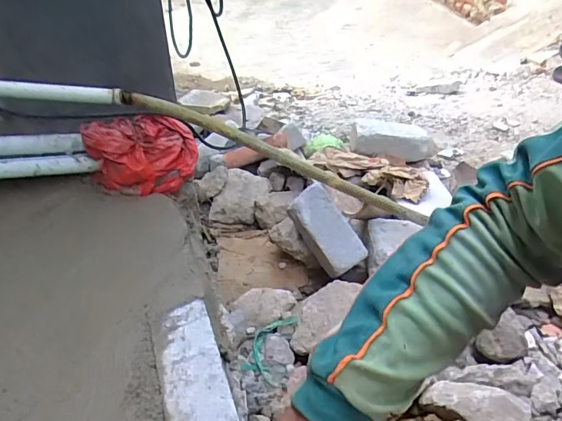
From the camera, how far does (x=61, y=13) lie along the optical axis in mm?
706

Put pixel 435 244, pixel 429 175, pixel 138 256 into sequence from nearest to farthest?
1. pixel 435 244
2. pixel 138 256
3. pixel 429 175

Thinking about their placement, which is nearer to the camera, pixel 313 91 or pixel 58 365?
pixel 58 365

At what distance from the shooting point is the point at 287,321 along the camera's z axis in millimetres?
737

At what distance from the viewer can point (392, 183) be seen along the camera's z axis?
990mm

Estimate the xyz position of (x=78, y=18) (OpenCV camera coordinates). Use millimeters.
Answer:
(-324, -309, 723)

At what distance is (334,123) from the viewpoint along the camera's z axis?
1514 millimetres

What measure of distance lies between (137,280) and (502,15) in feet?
8.226

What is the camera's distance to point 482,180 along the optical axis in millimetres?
339

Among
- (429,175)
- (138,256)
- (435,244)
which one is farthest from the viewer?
(429,175)

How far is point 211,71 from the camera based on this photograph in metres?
2.348

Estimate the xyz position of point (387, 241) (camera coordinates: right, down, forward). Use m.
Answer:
(0.184, 0.054, 0.777)

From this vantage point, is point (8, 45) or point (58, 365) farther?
point (8, 45)

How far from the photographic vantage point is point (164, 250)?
26.53 inches

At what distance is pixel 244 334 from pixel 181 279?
0.516 feet

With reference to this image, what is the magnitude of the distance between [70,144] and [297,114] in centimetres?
94.8

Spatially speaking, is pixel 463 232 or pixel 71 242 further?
pixel 71 242

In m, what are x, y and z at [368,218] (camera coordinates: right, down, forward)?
(0.164, 0.015, 0.843)

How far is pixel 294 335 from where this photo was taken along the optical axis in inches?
28.27

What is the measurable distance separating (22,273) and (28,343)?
0.137m

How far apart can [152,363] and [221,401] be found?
0.316 ft

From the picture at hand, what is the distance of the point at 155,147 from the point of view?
80.3 cm

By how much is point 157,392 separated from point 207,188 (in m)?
0.596
